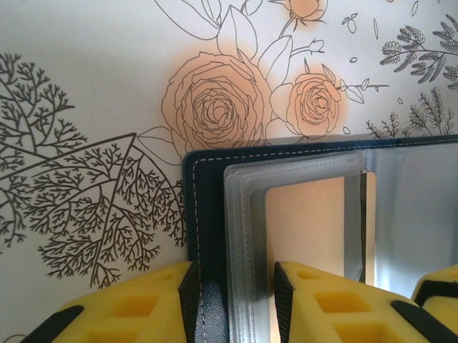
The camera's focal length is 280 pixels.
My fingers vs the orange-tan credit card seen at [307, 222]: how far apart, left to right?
Right: 26 mm
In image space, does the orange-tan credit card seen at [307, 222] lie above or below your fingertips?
Above
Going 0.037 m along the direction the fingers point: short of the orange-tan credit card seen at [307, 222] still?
No
